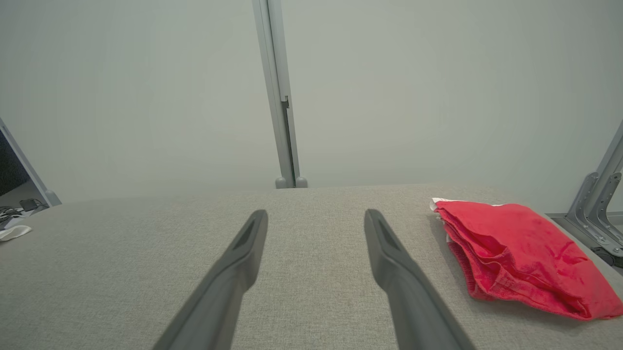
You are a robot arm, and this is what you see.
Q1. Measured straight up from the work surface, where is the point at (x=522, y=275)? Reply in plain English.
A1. Measured up from the work surface, the point at (x=522, y=275) is at 33 millimeters.

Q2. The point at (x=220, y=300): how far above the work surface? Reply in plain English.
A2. Measured up from the work surface, the point at (x=220, y=300) is at 171 millimeters.

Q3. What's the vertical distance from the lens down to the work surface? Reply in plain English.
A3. The camera is 226 millimeters above the work surface.

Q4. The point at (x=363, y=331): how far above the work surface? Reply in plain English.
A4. Relative to the work surface, the height of the point at (x=363, y=331) is 0 millimeters.

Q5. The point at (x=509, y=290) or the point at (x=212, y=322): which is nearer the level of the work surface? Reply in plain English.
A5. The one that's lower is the point at (x=509, y=290).

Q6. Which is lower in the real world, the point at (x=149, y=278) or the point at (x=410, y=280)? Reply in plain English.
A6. Of the point at (x=149, y=278) and the point at (x=410, y=280), the point at (x=149, y=278) is lower.

